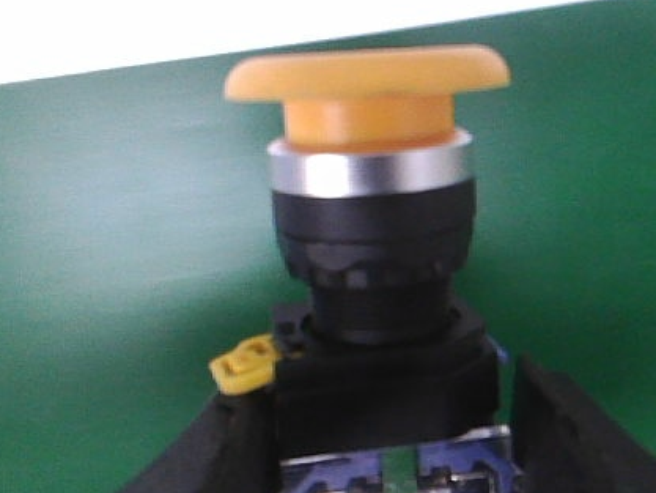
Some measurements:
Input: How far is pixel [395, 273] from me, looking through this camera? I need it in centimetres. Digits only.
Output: 10.8
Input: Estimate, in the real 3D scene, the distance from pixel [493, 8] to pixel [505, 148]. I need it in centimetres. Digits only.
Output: 3.6
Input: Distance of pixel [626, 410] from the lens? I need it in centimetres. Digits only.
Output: 20.6
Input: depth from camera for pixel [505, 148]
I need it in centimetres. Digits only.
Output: 19.4
